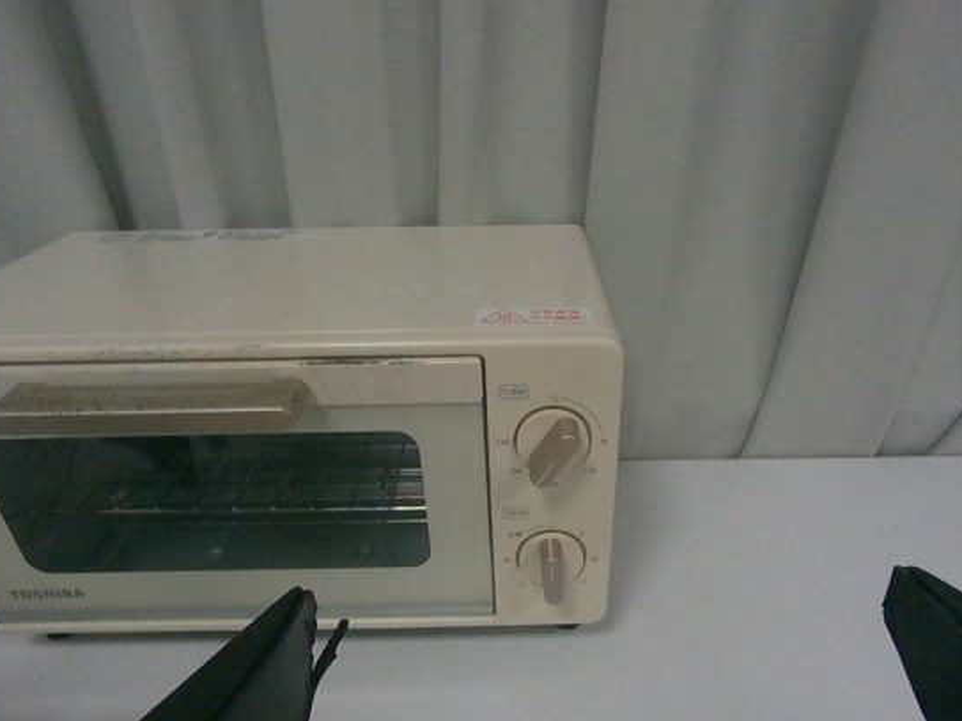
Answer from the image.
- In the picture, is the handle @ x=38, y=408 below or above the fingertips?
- Above.
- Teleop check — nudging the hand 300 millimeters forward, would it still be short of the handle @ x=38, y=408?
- No.
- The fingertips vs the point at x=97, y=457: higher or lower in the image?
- Lower.
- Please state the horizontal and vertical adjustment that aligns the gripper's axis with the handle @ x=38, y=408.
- Left by 8.3 inches, down by 2.7 inches.
